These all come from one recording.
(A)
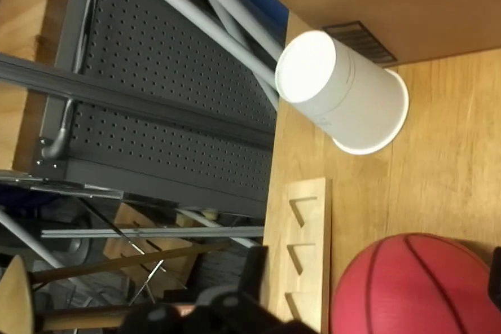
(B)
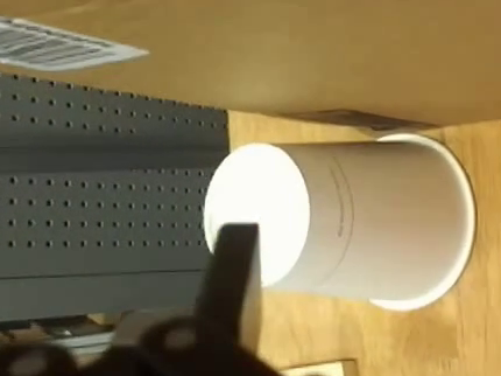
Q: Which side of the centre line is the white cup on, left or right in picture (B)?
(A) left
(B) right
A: (B)
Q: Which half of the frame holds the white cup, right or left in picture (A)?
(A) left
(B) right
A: (B)
